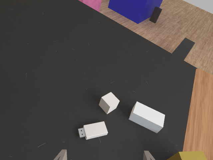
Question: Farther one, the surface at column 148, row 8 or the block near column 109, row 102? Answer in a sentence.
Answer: Of the two, the surface at column 148, row 8 and the block near column 109, row 102, the farther is the surface at column 148, row 8.

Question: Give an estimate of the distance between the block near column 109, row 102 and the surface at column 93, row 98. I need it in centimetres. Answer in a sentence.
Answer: The distance from the block near column 109, row 102 to the surface at column 93, row 98 is 4.1 cm.

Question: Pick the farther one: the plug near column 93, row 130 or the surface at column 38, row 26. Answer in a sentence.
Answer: Of the plug near column 93, row 130 and the surface at column 38, row 26, the one farther from the camera is the surface at column 38, row 26.

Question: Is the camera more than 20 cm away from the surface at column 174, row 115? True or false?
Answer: True.

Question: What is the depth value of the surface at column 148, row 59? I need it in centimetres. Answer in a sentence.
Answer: The surface at column 148, row 59 appears at a camera distance of 43.4 cm.

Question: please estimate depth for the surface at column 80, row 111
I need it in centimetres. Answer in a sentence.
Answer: The surface at column 80, row 111 lies at roughly 27.7 cm from the camera.

